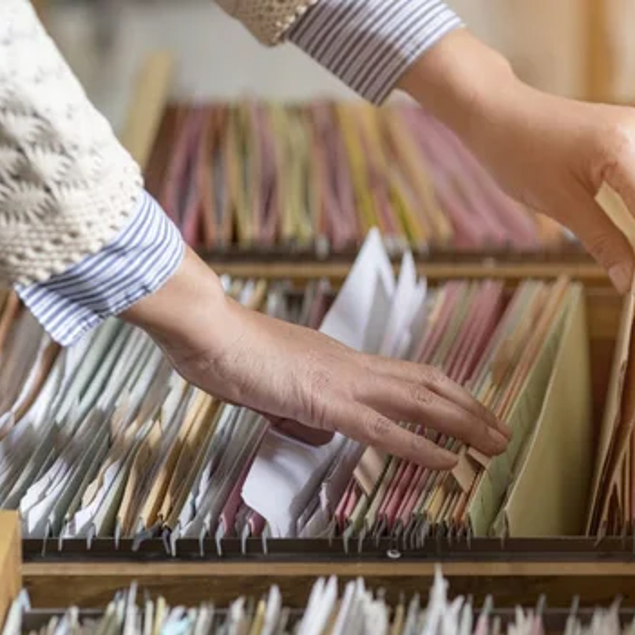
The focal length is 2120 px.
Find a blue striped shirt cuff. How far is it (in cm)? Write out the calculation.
Pixel: (109, 275)
Endpoints: (40, 324), (176, 228)
Size in the image = √((176 − 40)² + (324 − 228)²) = 166 px
Actual size ≈ 8.5 cm
Depth = focal length × actual size / size in the image = 2120 × 8.5 / 166 = 108.6 cm
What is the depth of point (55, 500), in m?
1.126
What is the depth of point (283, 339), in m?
1.131
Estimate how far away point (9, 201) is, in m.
1.028
